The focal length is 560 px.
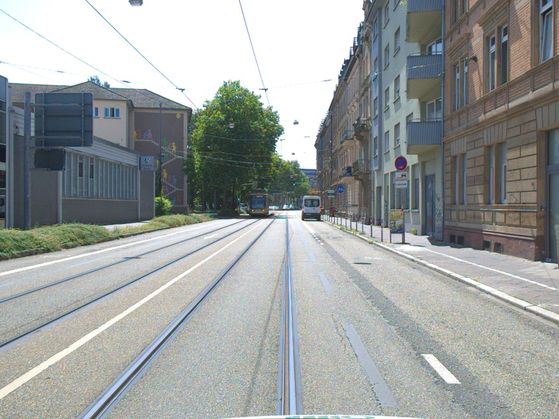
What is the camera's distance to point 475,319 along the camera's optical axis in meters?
7.77

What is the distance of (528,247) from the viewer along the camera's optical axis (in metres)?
15.4

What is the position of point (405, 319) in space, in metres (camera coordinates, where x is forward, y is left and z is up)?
(7.78, -1.75, -1.45)

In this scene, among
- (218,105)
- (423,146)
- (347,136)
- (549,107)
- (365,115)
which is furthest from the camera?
(218,105)

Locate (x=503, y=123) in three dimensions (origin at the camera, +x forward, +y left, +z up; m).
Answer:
(17.29, -6.97, 2.55)

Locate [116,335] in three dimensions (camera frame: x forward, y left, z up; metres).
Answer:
(6.65, 1.90, -1.40)

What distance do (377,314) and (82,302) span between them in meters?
4.57

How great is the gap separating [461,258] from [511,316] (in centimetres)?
842

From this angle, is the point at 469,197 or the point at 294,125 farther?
the point at 294,125

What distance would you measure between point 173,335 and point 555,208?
12.0 metres

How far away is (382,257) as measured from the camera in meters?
17.5

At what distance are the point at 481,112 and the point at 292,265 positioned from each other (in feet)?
30.5

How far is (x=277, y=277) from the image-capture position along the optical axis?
12.2 m

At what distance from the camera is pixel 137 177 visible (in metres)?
50.9

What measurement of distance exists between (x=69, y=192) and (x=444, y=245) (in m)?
23.9

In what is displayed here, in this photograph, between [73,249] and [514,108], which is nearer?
[514,108]

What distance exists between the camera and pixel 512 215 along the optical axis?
54.5ft

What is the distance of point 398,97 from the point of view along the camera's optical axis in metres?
33.3

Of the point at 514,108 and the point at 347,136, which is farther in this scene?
the point at 347,136

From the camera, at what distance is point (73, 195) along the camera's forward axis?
117 ft

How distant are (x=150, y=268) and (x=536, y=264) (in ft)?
31.6

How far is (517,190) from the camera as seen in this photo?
16.2m

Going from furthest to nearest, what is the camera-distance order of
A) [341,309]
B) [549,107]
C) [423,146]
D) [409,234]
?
1. [409,234]
2. [423,146]
3. [549,107]
4. [341,309]
